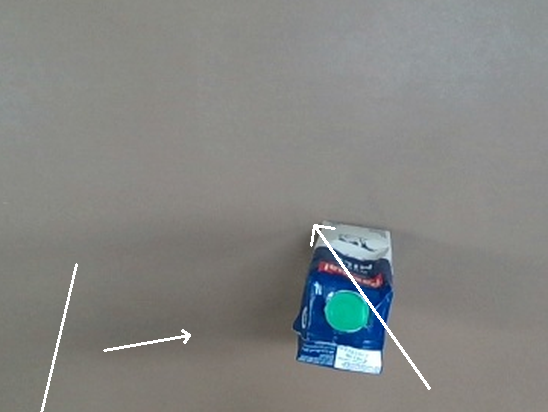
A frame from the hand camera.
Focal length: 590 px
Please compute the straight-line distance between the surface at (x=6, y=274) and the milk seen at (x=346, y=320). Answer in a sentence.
Between the surface at (x=6, y=274) and the milk seen at (x=346, y=320), the distance is 439 mm.

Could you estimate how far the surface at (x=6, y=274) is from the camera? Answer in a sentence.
The surface at (x=6, y=274) appears at a camera distance of 700 mm.

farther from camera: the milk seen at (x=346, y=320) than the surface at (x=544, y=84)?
No

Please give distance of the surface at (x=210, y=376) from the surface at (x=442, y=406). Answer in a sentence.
The distance from the surface at (x=210, y=376) to the surface at (x=442, y=406) is 275 mm.

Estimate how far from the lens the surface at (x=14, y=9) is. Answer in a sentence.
The z-distance from the camera to the surface at (x=14, y=9) is 656 mm.

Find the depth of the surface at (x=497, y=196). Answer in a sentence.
The camera is separated from the surface at (x=497, y=196) by 615 mm.

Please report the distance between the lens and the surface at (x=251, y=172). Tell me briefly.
The depth of the surface at (x=251, y=172) is 647 mm.

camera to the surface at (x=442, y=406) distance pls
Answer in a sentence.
The picture puts the surface at (x=442, y=406) at a depth of 655 mm.

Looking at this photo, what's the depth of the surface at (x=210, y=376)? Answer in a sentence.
From where the picture was taken, the surface at (x=210, y=376) is about 687 mm away.

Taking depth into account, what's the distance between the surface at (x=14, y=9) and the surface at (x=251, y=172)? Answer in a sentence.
Going straight from the surface at (x=14, y=9) to the surface at (x=251, y=172) covers 295 mm.

